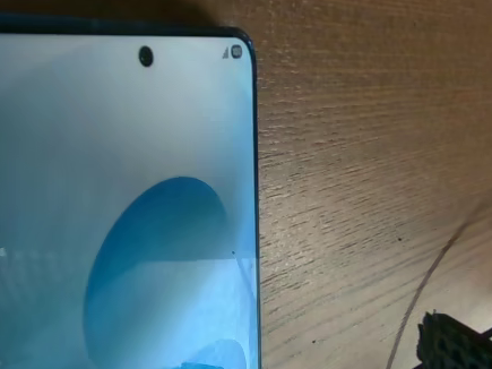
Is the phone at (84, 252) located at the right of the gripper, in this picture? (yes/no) No
